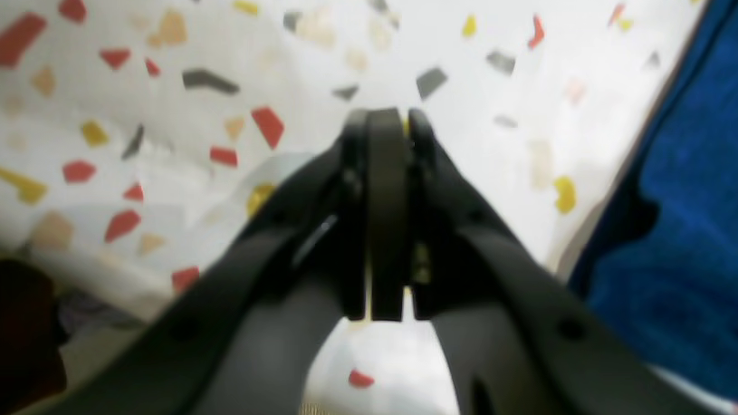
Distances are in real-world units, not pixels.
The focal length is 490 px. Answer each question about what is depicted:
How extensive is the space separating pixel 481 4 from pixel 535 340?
132 mm

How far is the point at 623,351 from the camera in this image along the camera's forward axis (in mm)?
62

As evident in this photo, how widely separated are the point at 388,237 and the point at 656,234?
10.1cm

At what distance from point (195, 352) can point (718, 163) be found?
0.564 feet

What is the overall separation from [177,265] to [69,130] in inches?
2.37

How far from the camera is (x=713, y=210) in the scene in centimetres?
16.1

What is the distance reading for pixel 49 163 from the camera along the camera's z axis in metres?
0.161

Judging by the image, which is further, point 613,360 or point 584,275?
point 584,275

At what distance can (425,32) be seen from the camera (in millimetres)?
164

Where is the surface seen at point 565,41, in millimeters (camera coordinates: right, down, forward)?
(67, -57, 162)

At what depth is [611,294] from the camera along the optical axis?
0.157m

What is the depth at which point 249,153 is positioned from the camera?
0.555 feet

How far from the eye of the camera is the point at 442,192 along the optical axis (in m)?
0.094

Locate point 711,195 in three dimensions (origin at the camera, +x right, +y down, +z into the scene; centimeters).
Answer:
(11.4, -0.4, 16.0)

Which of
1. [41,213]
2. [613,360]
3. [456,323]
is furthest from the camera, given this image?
[41,213]

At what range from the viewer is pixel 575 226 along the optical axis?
167 mm

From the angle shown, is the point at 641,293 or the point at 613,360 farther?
the point at 641,293

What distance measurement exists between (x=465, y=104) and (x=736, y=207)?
0.097 metres

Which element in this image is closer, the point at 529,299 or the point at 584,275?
the point at 529,299

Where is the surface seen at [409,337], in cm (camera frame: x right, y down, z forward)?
(1.4, 4.2, 16.6)

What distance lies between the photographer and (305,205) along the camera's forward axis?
92 mm

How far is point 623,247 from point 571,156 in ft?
0.111

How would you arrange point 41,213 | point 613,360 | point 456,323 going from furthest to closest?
point 41,213 → point 456,323 → point 613,360
